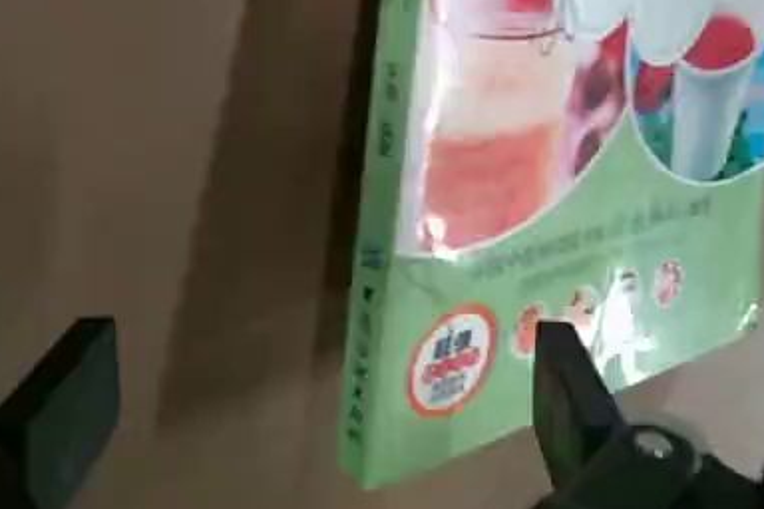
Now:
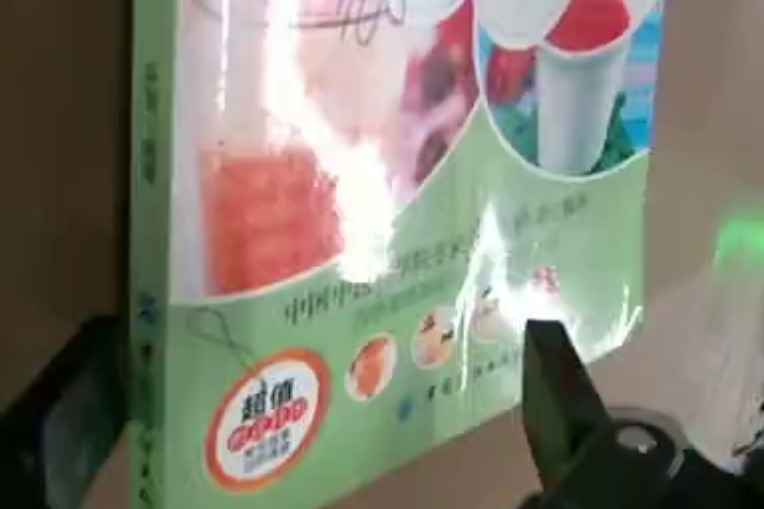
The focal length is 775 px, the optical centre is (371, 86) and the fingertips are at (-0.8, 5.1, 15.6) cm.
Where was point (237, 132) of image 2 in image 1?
[449, 119]
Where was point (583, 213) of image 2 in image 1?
[706, 215]
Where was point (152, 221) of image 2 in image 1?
[383, 187]
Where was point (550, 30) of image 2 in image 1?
[687, 50]
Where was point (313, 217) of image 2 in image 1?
[496, 195]
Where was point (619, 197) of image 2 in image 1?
[738, 204]
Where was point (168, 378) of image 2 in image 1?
[386, 315]
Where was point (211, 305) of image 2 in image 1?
[420, 258]
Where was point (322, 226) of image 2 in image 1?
[502, 203]
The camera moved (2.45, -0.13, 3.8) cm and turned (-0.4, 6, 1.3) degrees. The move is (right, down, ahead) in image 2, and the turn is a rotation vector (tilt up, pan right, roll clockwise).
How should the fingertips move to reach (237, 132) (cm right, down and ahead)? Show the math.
In image 1: (449, 119)
Lens distortion: small
Corrected for the turn = (449, 119) rotated by (0.4, -6, -1.3) degrees = (368, 113)
Disparity in x = 368 - 237 = 131 px
Pixels from centre = 368 - 371 = -3 px
Depth = (focal length · move right - pixels from centre · move ahead) / disparity = (775 · 2.45 - (-3) · 3.8) / 131 = (1898.75 - (-11.4)) / 131 = 1910.15 / 131 = 14.6 cm
Right of the camera = (x - centre x) · depth / focal length = (237 - 371) · 14.6 / 775 = -2.5 cm
Down from the camera = (y - centre y) · depth / focal length = (132 - 86) · 14.6 / 775 = 0.9 cm
From the fingertips = (right, down, depth) - fingertips = (-2.5, 0.9, 14.6) - (-0.8, 5.1, 15.6) = (-1.7, -4.2, -1.0) cm
Would the fingertips close on that exact spot? no
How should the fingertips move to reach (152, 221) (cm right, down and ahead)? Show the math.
In image 1: (383, 187)
Lens distortion: small
Corrected for the turn = (383, 187) rotated by (0.4, -6, -1.3) degrees = (304, 182)
Disparity in x = 304 - 152 = 152 px
Pixels from centre = 304 - 371 = -67 px
Depth = (focal length · move right - pixels from centre · move ahead) / disparity = (775 · 2.45 - (-67) · 3.8) / 152 = (1898.75 - (-254.6)) / 152 = 2153.35 / 152 = 14.2 cm
Right of the camera = (x - centre x) · depth / focal length = (152 - 371) · 14.2 / 775 = -4.0 cm
Down from the camera = (y - centre y) · depth / focal length = (221 - 86) · 14.2 / 775 = 2.5 cm
From the fingertips = (right, down, depth) - fingertips = (-4.0, 2.5, 14.2) - (-0.8, 5.1, 15.6) = (-3.2, -2.6, -1.4) cm
Would the fingertips close on that exact spot? no
